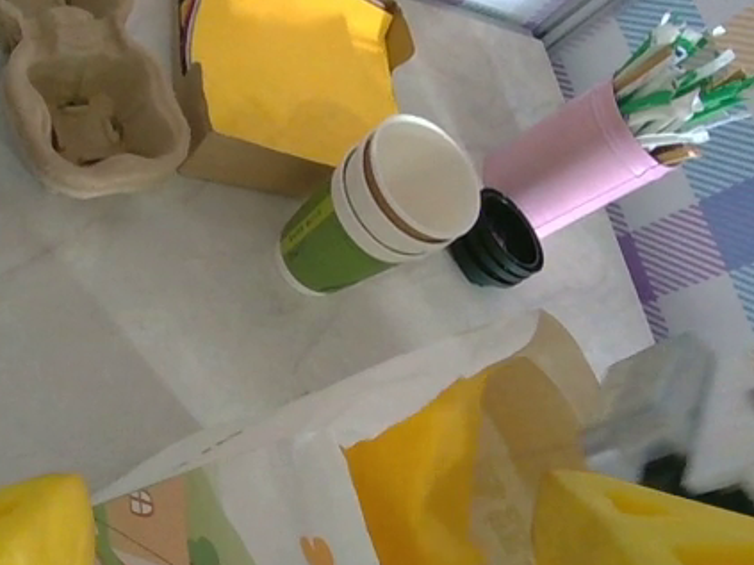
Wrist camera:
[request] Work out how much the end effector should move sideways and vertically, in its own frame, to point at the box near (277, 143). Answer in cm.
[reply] Left: 2 cm and down: 8 cm.
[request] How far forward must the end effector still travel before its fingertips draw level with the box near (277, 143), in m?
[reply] Approximately 0.42 m.
